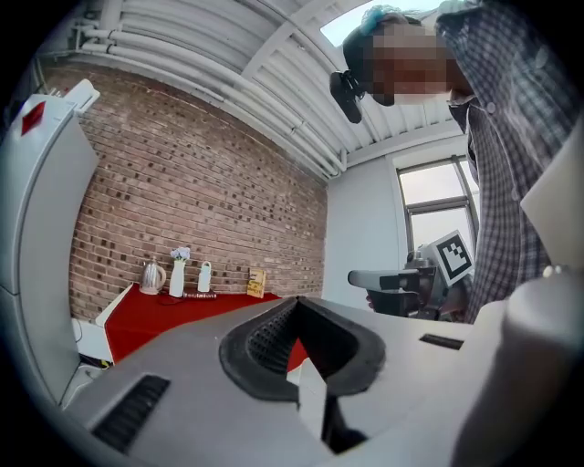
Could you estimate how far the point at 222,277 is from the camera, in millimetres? 1050 mm.
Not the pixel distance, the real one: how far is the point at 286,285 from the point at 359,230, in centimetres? 120.3 cm.
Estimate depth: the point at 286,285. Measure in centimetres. 150.8 cm.
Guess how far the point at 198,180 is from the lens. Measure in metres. 0.973 m.
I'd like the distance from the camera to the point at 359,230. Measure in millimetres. 1777 mm.
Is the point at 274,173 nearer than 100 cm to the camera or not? No.
